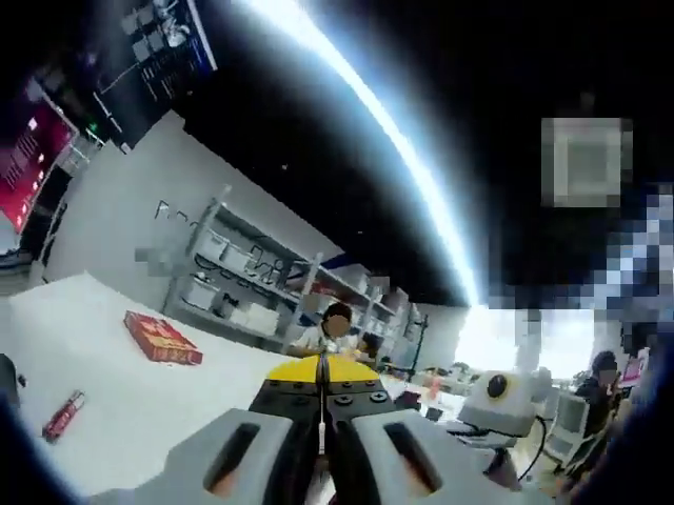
Which sits closer to the camera, the spot at (452, 112) or the spot at (352, 386), in this frame?
spot at (352, 386)

In this picture, how far from the camera is the spot at (319, 118), in cm? Round it.
185

Report the depth value at the spot at (368, 211). (Unit: cm) Round it.
277

